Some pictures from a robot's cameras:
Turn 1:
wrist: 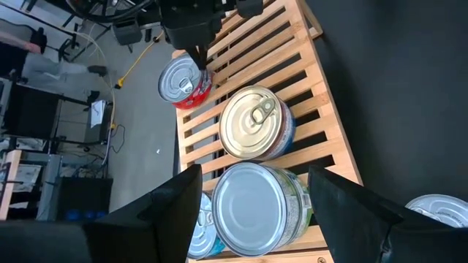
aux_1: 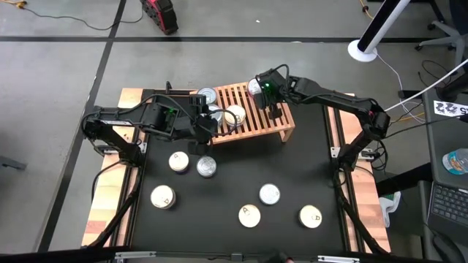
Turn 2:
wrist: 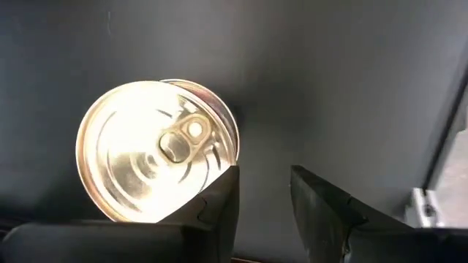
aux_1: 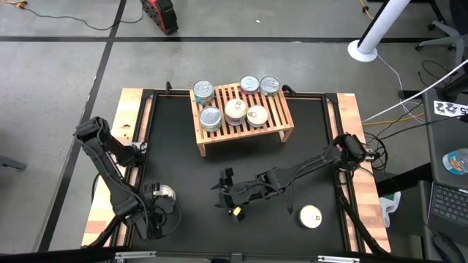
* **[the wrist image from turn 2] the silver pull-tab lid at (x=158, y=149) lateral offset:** Left by 0.050 m.
